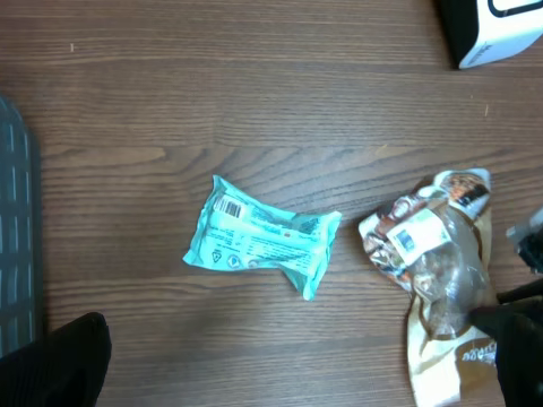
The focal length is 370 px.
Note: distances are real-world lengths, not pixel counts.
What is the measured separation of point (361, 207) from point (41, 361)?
0.33m

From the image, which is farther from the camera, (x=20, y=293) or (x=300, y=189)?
(x=300, y=189)

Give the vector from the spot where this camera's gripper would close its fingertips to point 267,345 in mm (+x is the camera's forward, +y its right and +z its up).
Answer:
(259, -9, -103)

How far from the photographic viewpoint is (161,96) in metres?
0.36

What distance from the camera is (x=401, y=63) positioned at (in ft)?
1.27

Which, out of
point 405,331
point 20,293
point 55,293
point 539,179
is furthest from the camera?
point 539,179

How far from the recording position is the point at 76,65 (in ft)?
1.18

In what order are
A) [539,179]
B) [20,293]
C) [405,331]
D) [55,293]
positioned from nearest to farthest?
1. [20,293]
2. [55,293]
3. [405,331]
4. [539,179]

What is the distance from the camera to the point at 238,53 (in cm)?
37.3

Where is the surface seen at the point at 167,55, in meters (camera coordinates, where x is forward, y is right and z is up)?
(0.367, -0.101, 0.145)

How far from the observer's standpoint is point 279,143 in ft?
1.21

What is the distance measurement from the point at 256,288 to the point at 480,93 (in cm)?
32.5

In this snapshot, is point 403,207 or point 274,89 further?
point 274,89

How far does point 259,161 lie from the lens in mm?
367

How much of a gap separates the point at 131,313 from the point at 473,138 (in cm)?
39.3

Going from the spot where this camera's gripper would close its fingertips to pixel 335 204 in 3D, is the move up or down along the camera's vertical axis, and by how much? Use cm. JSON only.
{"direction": "up", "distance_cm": 3.3}

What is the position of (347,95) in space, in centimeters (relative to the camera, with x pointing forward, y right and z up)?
(38.0, 8.0, 11.3)

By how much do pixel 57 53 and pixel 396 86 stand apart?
1.106 ft

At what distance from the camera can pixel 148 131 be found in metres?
0.36

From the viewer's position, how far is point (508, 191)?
1.270 ft

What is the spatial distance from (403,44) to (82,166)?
0.35 metres

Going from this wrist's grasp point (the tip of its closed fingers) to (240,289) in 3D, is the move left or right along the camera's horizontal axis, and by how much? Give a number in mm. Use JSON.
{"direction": "left", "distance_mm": 35}

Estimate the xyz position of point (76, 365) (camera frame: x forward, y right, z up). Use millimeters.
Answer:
(84, -43, -36)

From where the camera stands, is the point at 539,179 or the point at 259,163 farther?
the point at 539,179

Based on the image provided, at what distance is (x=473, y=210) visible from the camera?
0.35 metres

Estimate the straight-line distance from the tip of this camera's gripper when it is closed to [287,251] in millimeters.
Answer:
233

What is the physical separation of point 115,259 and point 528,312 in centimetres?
35.3
